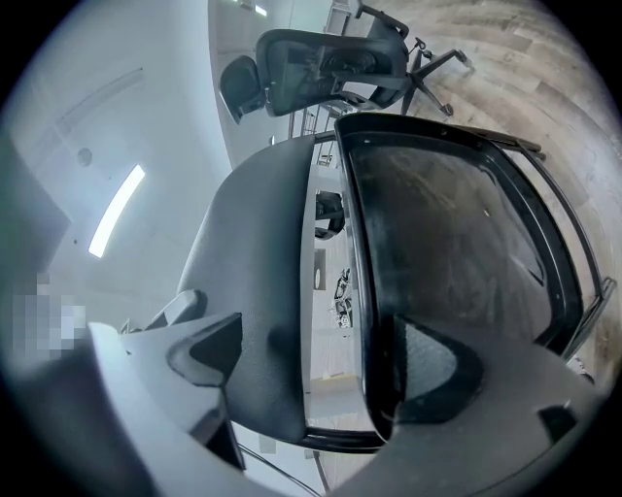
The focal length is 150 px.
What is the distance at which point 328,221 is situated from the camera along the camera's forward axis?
1.406 metres

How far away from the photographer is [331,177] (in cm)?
41.4

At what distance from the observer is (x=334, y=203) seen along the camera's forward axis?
1.375m

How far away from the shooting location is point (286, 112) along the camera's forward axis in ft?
2.261
